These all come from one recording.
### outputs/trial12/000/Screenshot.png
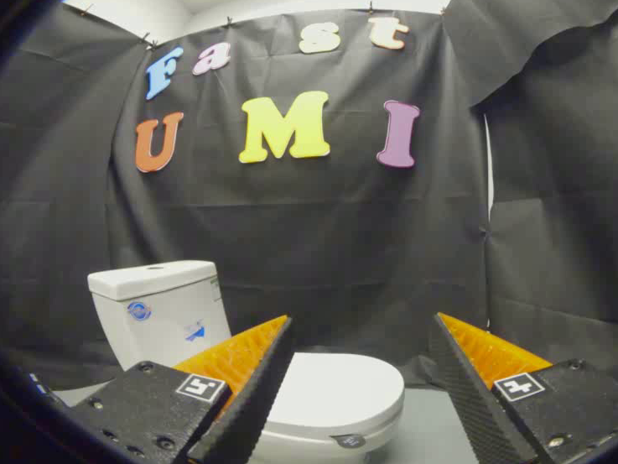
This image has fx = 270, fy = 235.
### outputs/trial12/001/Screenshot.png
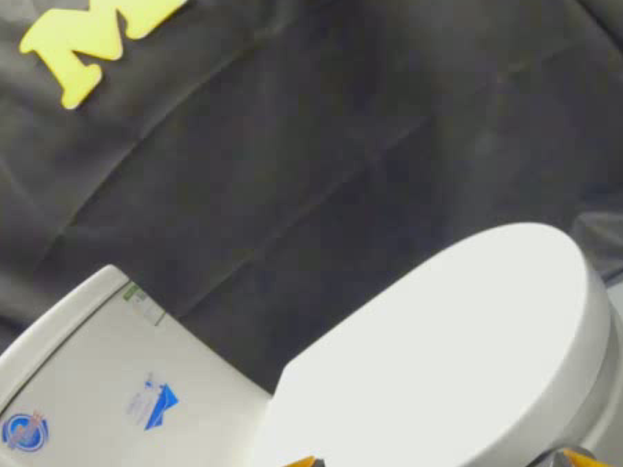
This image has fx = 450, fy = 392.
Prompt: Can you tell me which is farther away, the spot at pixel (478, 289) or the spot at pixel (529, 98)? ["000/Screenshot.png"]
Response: spot at pixel (478, 289)

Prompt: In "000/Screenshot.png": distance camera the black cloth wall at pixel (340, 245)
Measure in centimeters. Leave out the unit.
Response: 110

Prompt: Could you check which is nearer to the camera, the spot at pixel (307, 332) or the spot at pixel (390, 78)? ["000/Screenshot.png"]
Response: spot at pixel (390, 78)

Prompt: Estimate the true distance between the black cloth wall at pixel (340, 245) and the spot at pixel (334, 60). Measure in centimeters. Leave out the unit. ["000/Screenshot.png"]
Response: 96

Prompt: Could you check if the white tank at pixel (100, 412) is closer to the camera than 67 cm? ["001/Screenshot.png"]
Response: yep

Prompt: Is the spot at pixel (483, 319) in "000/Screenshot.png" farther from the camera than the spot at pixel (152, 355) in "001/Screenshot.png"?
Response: yep

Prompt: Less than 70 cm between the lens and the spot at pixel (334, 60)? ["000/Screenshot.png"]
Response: nope

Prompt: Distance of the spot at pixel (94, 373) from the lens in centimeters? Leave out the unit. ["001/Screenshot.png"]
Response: 46

